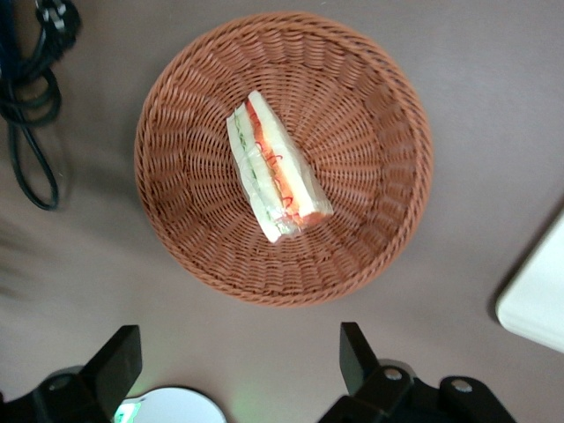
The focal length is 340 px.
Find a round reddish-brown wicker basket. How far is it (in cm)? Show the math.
Pixel: (345, 101)
Opposite edges: (135, 159), (431, 159)
Apparent span = 431 - 135 = 296 px
Real span ~ 28.6 cm
Distance from the camera = focal length * real span / apparent span = 340 * 28.6 / 296 = 32.9 cm
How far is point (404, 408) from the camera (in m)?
0.09
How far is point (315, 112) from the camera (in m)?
0.35
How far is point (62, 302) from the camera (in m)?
0.47
